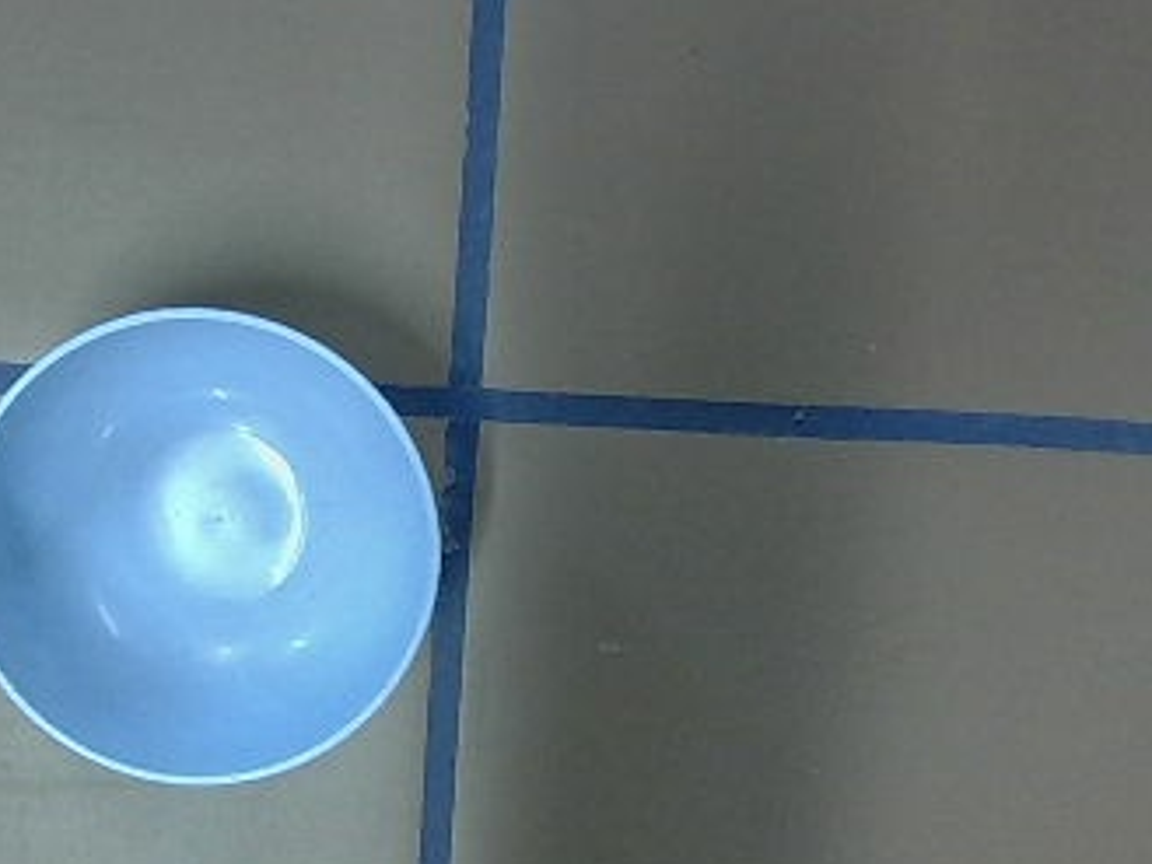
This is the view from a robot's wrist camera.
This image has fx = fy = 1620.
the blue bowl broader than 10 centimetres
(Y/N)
Y.
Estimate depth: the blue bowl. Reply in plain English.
As far as I can tell, the blue bowl is 49.6 centimetres from the camera.
